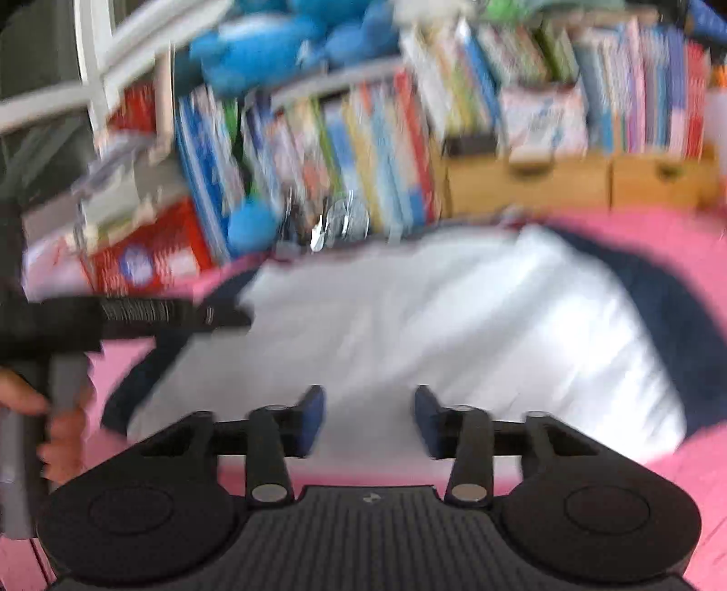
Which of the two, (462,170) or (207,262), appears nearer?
(462,170)

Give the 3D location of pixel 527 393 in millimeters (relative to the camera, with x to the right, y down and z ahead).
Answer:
(87, 43, 171)

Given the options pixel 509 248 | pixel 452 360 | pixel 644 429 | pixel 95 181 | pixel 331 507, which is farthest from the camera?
pixel 95 181

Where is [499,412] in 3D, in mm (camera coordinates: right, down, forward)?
(68, 52, 167)

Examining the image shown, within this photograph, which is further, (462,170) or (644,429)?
(462,170)

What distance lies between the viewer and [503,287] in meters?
0.245

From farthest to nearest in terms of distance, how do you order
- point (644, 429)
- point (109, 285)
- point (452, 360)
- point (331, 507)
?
1. point (109, 285)
2. point (452, 360)
3. point (644, 429)
4. point (331, 507)

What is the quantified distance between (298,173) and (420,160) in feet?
0.596

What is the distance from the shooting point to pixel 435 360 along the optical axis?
210mm

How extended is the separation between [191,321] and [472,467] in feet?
0.473

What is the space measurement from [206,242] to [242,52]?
1.003 feet

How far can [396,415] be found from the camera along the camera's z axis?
0.183m

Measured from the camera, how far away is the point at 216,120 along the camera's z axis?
16.03 inches

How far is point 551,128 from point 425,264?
0.930 feet

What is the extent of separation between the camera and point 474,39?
0.353 m

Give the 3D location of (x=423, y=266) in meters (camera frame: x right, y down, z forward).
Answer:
(0.046, -0.042, 0.288)

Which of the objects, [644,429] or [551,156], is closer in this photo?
[644,429]

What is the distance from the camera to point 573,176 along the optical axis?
0.371m

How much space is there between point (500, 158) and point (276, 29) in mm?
366

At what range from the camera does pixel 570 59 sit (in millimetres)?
320

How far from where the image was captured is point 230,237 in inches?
18.00

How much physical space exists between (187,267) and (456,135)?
466 mm

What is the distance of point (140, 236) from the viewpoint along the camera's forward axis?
499 mm
